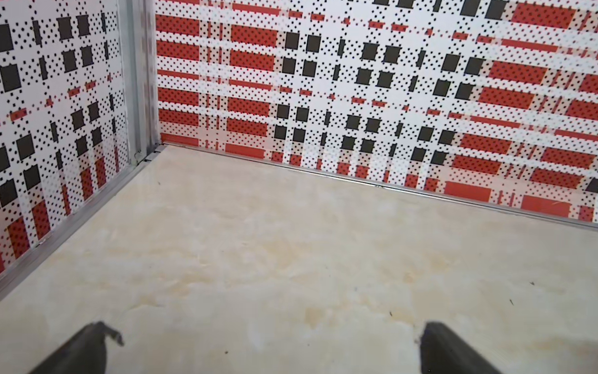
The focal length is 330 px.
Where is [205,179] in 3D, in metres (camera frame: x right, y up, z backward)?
(-0.132, 0.010, -0.451)

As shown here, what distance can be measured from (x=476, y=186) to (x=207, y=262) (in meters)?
0.43

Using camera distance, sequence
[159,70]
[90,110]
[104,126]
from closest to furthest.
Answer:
[90,110], [104,126], [159,70]

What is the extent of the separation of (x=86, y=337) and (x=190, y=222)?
0.29m

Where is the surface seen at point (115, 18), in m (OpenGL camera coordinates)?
(-0.261, 0.224, -0.419)

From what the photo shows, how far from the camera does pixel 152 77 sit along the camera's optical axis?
0.50 metres

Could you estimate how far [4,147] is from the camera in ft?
0.96

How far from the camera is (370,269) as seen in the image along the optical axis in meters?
0.35

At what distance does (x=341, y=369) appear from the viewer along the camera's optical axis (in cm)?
26.0

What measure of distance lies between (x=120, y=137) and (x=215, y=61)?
188 mm

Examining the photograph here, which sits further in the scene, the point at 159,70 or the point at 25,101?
the point at 159,70

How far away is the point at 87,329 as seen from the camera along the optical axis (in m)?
0.09

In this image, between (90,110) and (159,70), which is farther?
(159,70)

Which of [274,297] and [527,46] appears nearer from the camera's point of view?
[274,297]

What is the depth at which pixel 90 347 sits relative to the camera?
8.6cm

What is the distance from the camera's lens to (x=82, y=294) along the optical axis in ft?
0.89

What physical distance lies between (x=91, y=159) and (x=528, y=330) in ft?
1.70

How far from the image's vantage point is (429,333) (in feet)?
0.33

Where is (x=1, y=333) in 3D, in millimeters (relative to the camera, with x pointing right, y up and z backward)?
(-225, -104, -231)

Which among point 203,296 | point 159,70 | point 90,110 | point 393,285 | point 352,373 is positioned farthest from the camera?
point 159,70

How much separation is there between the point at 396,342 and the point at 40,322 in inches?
11.13

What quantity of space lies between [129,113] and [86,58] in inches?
4.65

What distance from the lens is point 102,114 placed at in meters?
0.43
